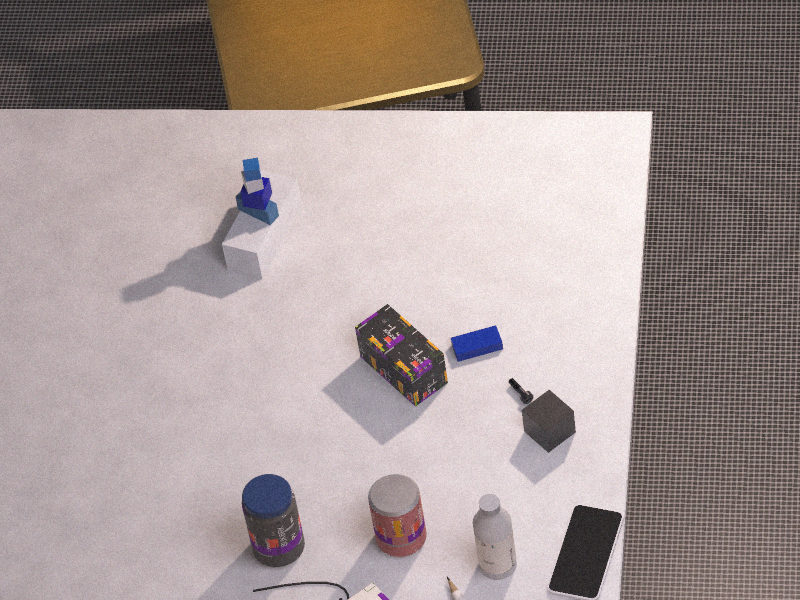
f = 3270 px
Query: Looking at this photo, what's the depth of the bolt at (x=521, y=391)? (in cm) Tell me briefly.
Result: The camera is 487 centimetres from the bolt at (x=521, y=391).
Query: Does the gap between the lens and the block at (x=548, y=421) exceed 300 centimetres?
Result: Yes
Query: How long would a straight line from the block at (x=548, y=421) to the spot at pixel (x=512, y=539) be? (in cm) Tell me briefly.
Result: It comes to 23 centimetres.
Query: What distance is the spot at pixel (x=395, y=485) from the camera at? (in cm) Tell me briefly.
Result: Around 466 centimetres.
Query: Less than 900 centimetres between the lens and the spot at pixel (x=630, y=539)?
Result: Yes
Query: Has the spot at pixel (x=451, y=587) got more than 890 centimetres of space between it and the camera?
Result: No
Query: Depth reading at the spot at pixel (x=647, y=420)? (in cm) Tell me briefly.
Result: About 561 centimetres from the camera.
